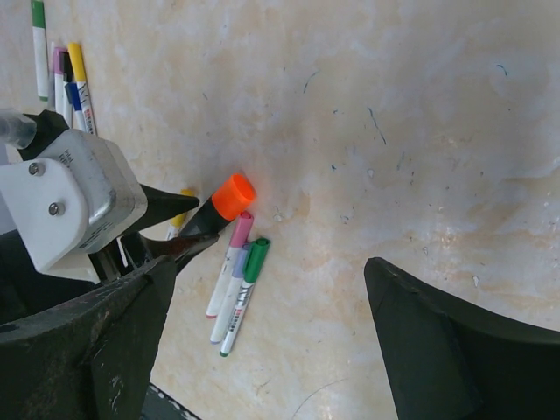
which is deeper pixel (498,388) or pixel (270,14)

Looks like pixel (270,14).

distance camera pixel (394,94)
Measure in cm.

19.3 centimetres from the camera.

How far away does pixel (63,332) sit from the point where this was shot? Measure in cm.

Maybe 6.9 centimetres.

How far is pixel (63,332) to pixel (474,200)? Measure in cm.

Best guess: 18.6 centimetres.

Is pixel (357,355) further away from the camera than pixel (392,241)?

yes

